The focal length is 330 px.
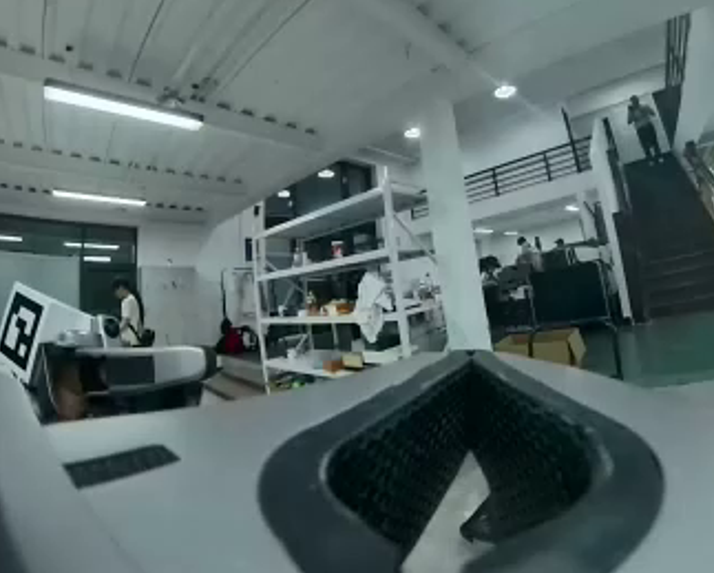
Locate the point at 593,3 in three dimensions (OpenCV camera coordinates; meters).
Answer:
(1.477, -1.859, 1.297)

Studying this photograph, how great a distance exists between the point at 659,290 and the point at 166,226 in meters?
7.839

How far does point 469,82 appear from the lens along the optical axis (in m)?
2.187

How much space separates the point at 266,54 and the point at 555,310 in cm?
370.7

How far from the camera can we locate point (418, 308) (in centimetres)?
237.1

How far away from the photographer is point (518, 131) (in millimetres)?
7409

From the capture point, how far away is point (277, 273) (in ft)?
11.066

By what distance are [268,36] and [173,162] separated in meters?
2.777

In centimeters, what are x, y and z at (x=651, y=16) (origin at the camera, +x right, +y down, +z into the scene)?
(179.5, -167.5, 109.2)

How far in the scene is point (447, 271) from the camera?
243.6cm

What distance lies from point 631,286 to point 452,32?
326.8 cm

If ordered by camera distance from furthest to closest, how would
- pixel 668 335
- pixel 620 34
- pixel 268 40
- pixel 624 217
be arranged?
1. pixel 624 217
2. pixel 668 335
3. pixel 268 40
4. pixel 620 34

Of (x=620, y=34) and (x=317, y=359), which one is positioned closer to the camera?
(x=620, y=34)

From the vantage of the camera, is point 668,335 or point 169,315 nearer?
point 668,335

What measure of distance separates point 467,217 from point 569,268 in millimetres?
1571

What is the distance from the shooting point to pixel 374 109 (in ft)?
9.603

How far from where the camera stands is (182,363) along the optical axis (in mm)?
257

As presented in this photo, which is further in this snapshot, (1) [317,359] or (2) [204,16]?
(1) [317,359]

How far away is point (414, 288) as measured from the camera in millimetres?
2610

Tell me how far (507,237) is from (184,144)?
295.49 inches

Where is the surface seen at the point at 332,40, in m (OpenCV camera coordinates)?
(-0.283, -1.697, 2.028)

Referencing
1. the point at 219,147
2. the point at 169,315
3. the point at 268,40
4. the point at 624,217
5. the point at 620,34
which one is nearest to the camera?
the point at 620,34

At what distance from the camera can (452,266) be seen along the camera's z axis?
7.906 ft
